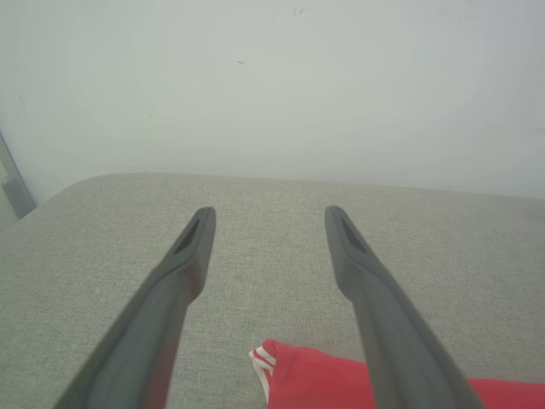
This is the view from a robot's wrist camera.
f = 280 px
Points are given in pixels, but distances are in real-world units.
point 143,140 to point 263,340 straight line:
23 inches
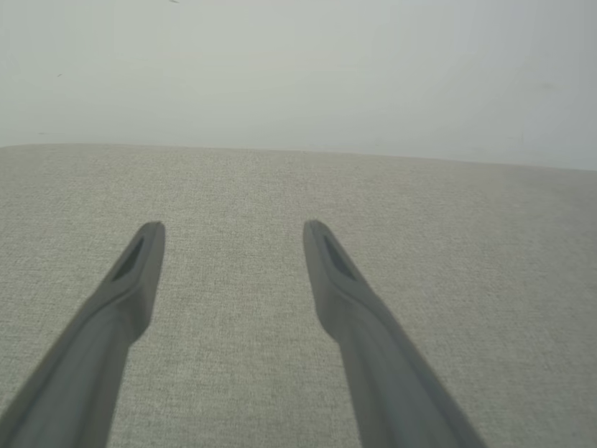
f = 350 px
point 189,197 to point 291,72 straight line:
14 inches
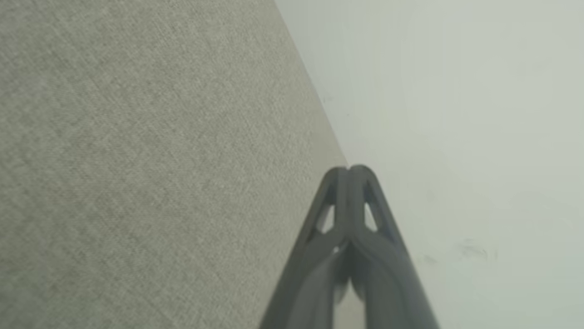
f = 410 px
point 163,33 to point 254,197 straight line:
4 inches
